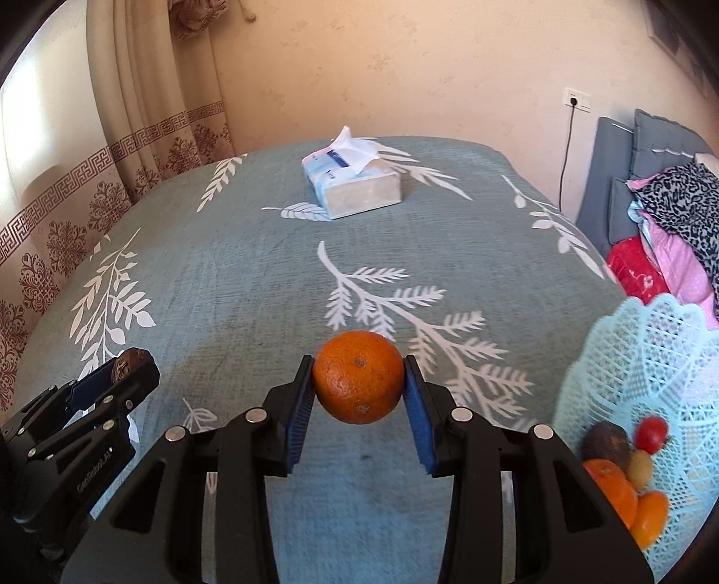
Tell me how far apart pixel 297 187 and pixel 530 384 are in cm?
38.2

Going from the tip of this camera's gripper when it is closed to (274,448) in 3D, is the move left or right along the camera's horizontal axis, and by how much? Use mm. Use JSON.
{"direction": "left", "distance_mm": 23}

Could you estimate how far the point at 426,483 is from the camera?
0.12 m

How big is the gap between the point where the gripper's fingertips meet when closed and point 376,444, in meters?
0.06

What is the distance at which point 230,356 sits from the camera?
197 mm

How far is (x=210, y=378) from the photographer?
0.602 ft

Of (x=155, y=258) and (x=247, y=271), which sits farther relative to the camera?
(x=155, y=258)

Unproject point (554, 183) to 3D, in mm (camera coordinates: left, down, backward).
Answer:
(-985, -554, -1034)

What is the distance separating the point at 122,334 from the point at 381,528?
0.986 ft

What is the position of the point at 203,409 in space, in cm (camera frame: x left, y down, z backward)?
(11.0, 8.3, -16.6)

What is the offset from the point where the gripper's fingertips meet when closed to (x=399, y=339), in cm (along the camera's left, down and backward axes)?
(-3.0, -0.4, -6.6)

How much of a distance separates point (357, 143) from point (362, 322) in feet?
0.76

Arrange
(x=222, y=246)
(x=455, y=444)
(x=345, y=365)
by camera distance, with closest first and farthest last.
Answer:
(x=455, y=444)
(x=345, y=365)
(x=222, y=246)

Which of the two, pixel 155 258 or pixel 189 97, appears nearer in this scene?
pixel 155 258

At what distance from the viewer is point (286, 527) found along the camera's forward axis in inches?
4.36

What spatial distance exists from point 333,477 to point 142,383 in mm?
131

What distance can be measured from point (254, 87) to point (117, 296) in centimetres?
98.3

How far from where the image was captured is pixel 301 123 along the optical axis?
36.46 inches

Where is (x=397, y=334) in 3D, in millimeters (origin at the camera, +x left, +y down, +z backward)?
(-30, 29, -198)

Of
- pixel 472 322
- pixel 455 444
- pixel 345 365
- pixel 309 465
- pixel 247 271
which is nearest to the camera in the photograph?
pixel 455 444

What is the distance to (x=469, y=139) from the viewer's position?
949 mm

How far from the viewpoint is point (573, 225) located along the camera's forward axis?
268 millimetres

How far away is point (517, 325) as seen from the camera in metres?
0.19

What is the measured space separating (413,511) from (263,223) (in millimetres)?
326

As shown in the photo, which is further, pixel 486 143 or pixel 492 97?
pixel 486 143

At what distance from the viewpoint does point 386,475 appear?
132mm

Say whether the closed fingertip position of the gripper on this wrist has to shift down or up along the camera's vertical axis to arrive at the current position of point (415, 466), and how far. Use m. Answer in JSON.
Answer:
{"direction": "down", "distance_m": 0.061}
